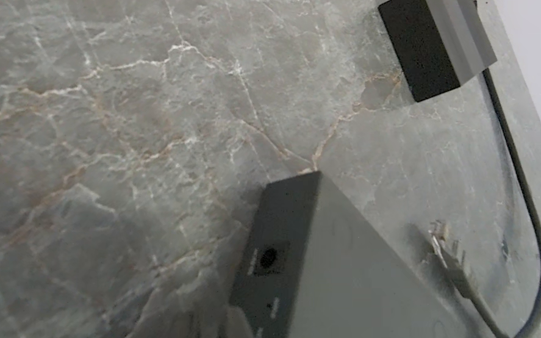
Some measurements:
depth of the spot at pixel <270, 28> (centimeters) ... 18
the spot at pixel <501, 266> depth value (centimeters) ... 33
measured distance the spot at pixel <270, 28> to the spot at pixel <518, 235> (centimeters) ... 30
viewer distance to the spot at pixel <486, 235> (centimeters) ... 33
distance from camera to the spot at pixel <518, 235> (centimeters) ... 39
